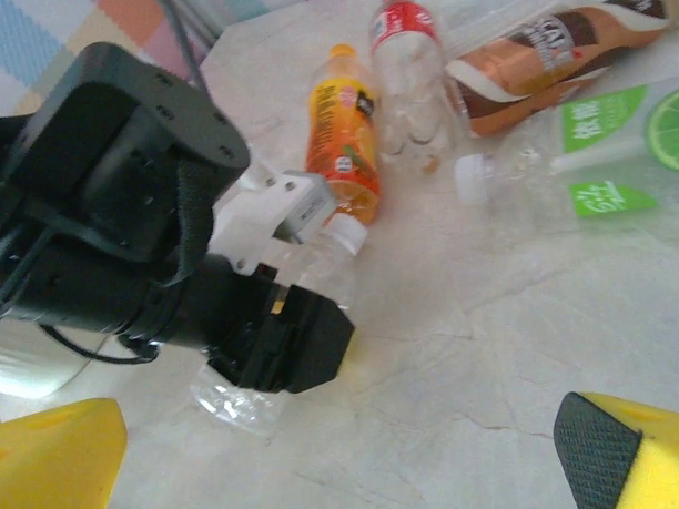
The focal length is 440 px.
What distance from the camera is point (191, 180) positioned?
15.6 centimetres

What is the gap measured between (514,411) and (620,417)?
17.8 cm

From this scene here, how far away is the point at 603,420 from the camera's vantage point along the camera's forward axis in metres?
0.08

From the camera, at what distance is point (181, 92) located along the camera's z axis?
0.17 meters

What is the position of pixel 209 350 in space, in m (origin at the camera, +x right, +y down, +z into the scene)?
(-0.075, 0.056, 0.250)

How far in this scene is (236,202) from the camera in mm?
268

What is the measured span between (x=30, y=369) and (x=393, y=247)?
40.8cm

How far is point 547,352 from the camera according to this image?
0.798 ft

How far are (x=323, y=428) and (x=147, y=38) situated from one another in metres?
0.75

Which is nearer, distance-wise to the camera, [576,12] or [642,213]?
[642,213]

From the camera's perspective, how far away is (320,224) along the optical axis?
27.2cm

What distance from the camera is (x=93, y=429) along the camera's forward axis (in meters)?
0.08

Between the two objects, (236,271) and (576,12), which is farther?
(576,12)

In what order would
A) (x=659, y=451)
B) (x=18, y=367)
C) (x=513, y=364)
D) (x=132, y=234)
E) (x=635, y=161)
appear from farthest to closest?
1. (x=18, y=367)
2. (x=513, y=364)
3. (x=635, y=161)
4. (x=132, y=234)
5. (x=659, y=451)

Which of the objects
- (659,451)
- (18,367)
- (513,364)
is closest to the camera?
(659,451)

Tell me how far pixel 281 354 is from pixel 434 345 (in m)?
0.10

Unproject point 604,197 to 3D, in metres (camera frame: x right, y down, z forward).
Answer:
(0.145, -0.031, 0.240)

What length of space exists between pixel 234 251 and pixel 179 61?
0.71 m

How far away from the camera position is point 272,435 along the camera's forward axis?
31.2 centimetres

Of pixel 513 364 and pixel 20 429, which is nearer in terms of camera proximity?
pixel 20 429

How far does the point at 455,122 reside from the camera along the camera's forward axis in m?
0.36

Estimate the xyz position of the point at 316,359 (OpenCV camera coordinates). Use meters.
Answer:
(-0.014, 0.063, 0.260)

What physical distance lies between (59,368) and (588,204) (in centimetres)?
52.6
